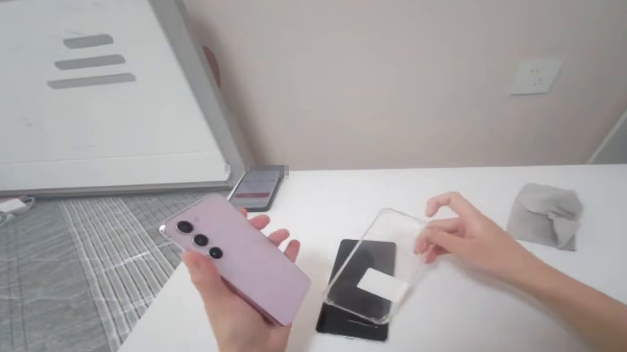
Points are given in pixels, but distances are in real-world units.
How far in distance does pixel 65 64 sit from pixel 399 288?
33.97 inches

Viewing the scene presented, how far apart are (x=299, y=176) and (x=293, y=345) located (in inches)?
15.85

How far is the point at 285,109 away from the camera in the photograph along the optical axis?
995 millimetres

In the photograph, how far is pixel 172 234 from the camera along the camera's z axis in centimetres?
19.8

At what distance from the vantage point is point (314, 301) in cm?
30.1

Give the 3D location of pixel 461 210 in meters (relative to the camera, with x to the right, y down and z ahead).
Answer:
(0.150, 0.046, 0.299)

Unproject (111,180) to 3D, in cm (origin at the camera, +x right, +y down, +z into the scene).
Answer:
(-57.0, 2.2, 89.9)

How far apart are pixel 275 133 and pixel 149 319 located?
2.569ft

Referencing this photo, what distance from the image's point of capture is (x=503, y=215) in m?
0.418

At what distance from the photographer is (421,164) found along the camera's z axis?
887 mm

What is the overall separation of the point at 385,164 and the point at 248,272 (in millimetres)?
768

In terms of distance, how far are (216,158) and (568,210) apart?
29.73 inches

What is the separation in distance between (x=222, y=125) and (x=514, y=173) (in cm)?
63.4

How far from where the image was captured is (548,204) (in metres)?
0.409

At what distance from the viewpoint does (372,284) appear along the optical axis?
11.33 inches

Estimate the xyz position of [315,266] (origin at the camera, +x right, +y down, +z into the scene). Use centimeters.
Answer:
(0.2, 14.7, 35.2)

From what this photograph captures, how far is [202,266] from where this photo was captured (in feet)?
0.626

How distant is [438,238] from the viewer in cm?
29.5
